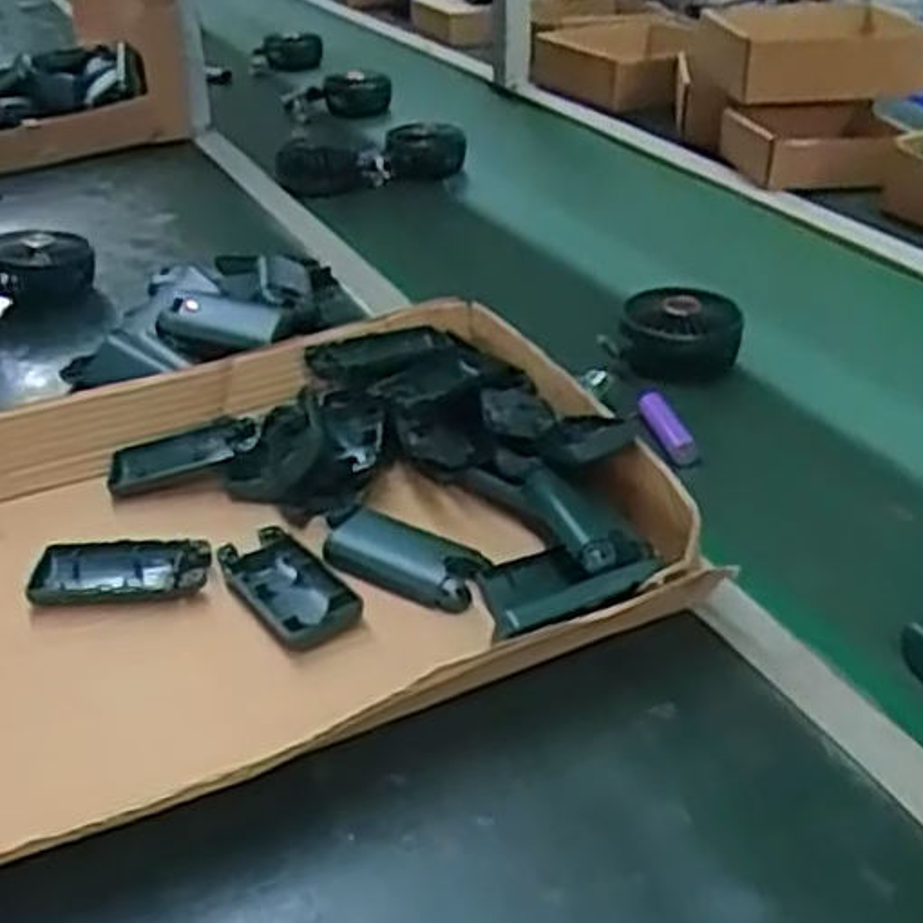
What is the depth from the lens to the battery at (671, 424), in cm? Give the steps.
Edge pixels: (643, 393), (692, 465)
Actual size parallel to the image plane ~ 5.7 cm
Apparent size = sqrt((692 - 643)**2 + (465 - 393)**2) = 87 px
Focal length ~ 1150 px
Distance = focal length * actual size / apparent size = 1150 * 5.7 / 87 = 75.3 cm
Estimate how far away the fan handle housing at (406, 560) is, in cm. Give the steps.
Edge pixels: (324, 537), (472, 596)
Actual size parallel to the image plane ~ 8.6 cm
Apparent size = sqrt((472 - 324)**2 + (596 - 537)**2) = 159 px
Distance = focal length * actual size / apparent size = 1150 * 8.6 / 159 = 62.2 cm
